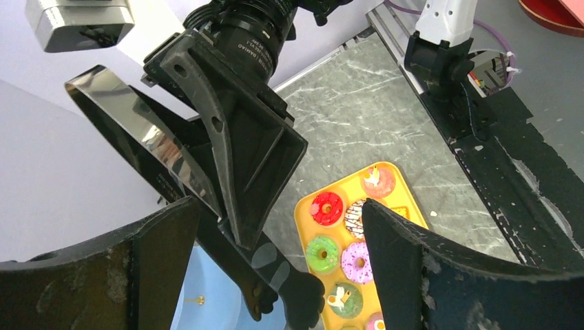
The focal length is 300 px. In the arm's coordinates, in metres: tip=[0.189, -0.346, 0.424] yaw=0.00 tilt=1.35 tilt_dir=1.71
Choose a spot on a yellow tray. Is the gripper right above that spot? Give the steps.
Yellow tray: at (347, 188)
Spot straight below the gripper: (418, 269)
Error right in the picture ≈ -0.106 m
Error up in the picture ≈ 0.153 m
Picture right, in the arm's axes = (cos(yaw), sin(yaw)) = (cos(0.00), sin(0.00)) = (1.000, 0.000)
Picture up, in the arm's axes = (-sin(yaw), cos(yaw)) = (0.000, 1.000)
Move = error right * picture right + error up * picture up = -0.106 * (1.000, 0.000) + 0.153 * (0.000, 1.000) = (-0.106, 0.153) m
Goal = tip + move = (0.189, -0.346) + (-0.106, 0.153) = (0.083, -0.193) m
Length of the move = sqrt((-0.106)^2 + 0.153^2) = 0.186 m
Lined up (within 0.02 m)? 0.186 >= 0.02, so no
